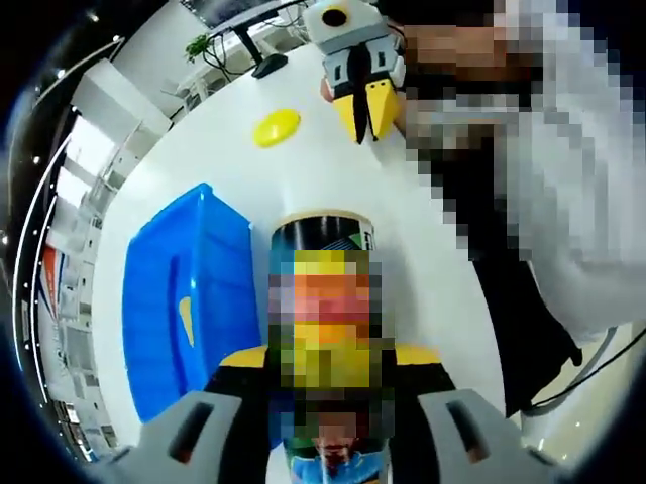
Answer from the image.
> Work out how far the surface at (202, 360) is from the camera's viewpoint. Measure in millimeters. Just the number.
94
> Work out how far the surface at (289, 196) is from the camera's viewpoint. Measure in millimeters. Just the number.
207
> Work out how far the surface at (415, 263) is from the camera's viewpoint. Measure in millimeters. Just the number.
150
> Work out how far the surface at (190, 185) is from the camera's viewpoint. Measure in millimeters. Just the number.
289
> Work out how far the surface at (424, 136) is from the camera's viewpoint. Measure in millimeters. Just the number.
182
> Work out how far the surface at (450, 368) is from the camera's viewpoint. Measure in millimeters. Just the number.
116
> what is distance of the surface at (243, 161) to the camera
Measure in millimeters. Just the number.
254
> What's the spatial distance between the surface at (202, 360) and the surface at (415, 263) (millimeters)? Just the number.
158
